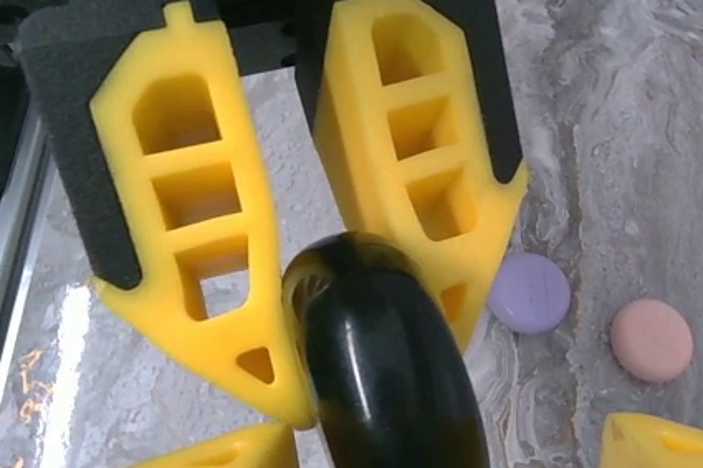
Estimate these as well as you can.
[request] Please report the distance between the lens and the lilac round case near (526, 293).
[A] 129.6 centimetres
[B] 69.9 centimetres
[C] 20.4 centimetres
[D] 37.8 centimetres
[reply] [D]
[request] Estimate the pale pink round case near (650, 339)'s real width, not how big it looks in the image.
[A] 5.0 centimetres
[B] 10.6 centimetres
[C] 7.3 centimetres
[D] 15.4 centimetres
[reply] [A]
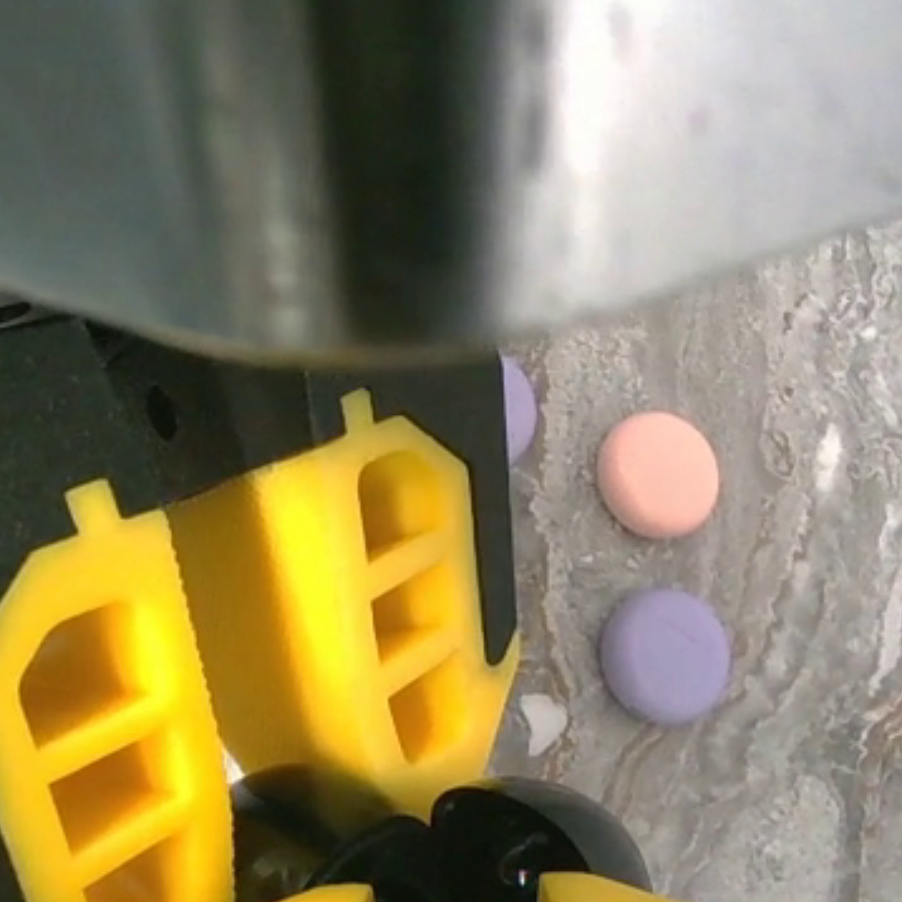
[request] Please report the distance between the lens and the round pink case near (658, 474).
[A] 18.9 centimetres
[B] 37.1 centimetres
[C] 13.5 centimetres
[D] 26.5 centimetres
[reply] [B]
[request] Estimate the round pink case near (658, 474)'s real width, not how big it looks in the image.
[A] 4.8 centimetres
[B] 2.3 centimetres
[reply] [A]
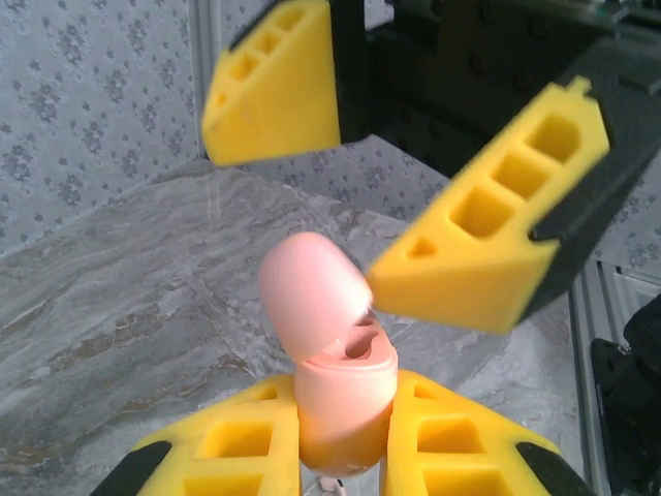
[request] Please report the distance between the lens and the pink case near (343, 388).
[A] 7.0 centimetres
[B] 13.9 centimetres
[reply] [A]
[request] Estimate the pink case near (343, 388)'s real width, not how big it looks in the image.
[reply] 1.9 centimetres.
